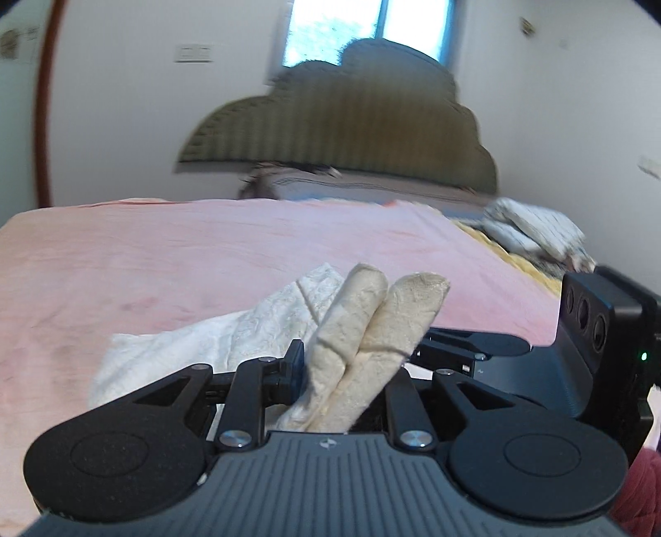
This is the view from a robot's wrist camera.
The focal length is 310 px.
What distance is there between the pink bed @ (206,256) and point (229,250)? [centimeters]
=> 4.5
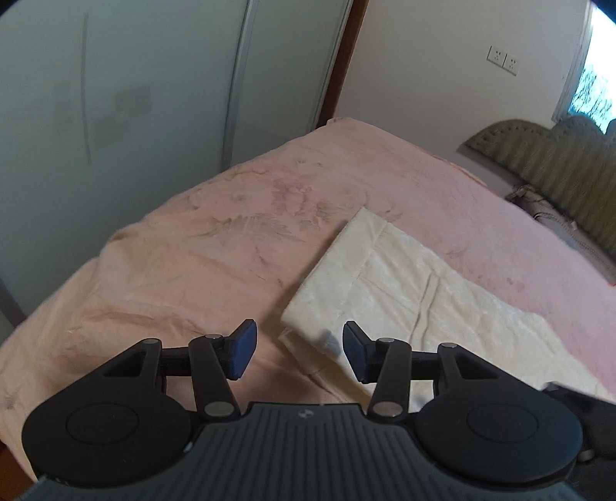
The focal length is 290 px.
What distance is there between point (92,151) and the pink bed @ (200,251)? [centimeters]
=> 42.2
